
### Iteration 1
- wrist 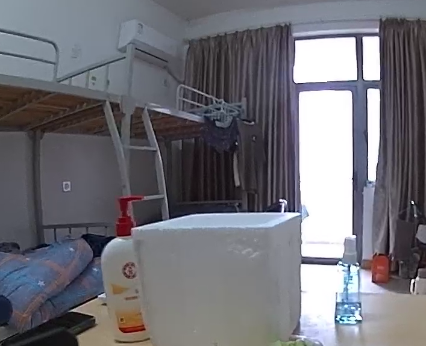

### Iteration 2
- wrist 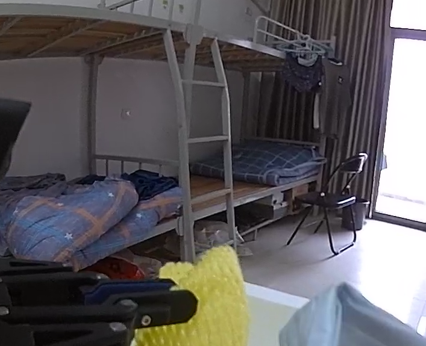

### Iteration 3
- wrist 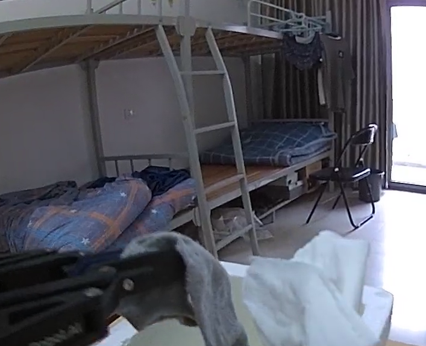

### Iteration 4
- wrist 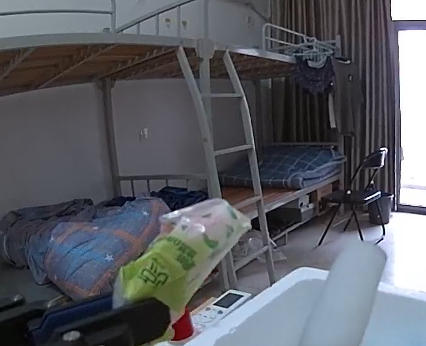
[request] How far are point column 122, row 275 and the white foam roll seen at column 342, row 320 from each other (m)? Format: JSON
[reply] {"result_m": 0.10}
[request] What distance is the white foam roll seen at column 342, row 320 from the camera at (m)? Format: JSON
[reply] {"result_m": 0.12}
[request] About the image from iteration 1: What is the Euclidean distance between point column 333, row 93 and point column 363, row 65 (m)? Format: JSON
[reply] {"result_m": 0.47}
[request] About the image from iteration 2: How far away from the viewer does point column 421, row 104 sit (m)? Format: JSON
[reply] {"result_m": 3.16}
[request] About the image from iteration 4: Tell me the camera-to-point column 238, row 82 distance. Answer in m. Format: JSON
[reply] {"result_m": 2.09}
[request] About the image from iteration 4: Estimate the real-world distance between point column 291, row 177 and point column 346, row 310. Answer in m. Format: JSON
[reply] {"result_m": 2.98}
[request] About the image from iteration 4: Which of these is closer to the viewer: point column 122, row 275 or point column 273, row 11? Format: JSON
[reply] {"result": "point column 122, row 275"}
